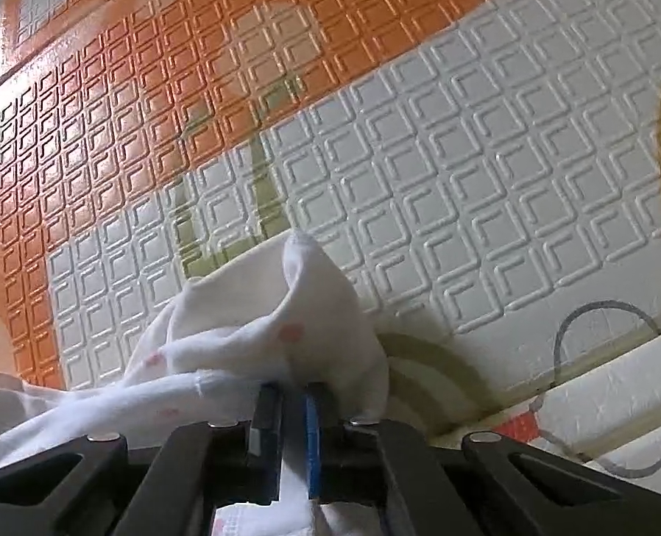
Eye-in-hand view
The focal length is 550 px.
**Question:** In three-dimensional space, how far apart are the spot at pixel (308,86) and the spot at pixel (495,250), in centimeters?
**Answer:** About 9.7cm, straight-line.

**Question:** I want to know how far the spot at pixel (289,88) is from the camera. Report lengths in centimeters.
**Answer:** It's about 20.8cm away.

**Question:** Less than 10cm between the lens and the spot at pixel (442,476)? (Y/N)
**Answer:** Y.

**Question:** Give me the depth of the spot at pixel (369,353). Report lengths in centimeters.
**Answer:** Somewhere near 15.9cm.

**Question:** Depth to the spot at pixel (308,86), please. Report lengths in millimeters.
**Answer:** 206mm or so.

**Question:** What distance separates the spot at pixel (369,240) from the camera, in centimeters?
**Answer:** Maybe 18.1cm.

